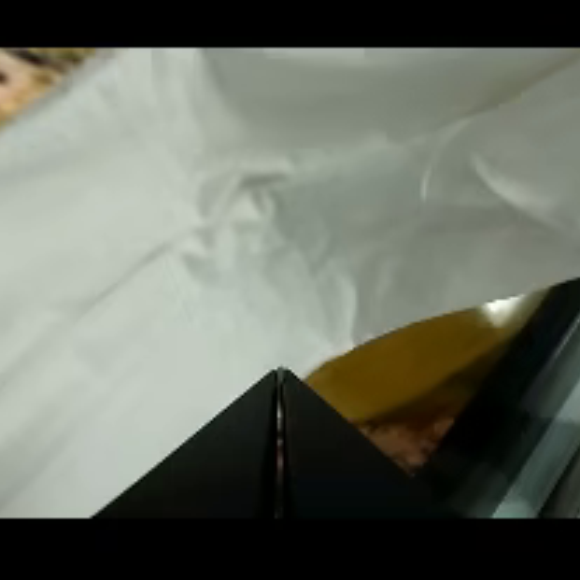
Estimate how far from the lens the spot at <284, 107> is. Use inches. About 15.4 in.
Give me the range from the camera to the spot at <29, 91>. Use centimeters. It's about 30.5 cm away.
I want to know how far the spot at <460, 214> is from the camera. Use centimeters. I'd estimate 50.0 cm.
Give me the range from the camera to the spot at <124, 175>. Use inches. It's 13.4 in away.
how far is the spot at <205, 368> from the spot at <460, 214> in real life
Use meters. Estimated: 0.234 m.
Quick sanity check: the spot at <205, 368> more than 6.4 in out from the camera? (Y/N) Y
